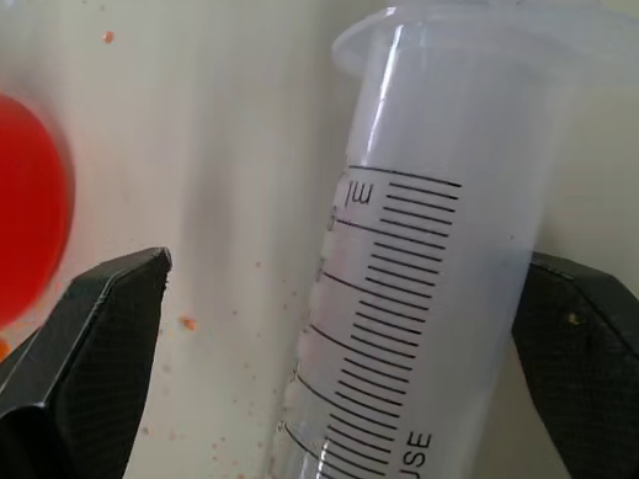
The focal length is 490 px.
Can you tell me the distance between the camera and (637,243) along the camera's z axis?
0.311ft

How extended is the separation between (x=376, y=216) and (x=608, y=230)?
49 mm

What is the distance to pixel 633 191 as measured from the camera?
9.4 centimetres

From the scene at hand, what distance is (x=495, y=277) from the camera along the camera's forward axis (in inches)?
3.19

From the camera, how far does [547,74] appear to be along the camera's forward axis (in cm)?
7.9

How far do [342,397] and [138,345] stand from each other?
0.115ft

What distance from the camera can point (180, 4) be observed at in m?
0.134

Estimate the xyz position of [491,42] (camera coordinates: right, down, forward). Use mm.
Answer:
(27, -31, 77)

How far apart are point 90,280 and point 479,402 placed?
67mm

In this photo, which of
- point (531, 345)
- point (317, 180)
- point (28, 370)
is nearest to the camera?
point (28, 370)

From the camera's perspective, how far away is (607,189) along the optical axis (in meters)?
0.095

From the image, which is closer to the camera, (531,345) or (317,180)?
(531,345)

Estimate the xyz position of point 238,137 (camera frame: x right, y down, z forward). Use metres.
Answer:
(-0.021, -0.027, 0.126)

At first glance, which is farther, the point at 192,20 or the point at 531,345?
the point at 192,20

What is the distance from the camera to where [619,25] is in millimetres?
85

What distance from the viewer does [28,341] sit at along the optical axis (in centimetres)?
6.2

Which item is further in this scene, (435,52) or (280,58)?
(280,58)

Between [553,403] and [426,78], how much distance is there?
56 mm

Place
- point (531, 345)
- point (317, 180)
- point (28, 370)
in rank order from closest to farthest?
point (28, 370) < point (531, 345) < point (317, 180)

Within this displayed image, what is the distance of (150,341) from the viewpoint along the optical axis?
8.5 cm

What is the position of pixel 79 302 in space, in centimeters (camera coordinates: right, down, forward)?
(-3.5, 0.9, 6.8)

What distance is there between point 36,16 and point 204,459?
0.511 ft
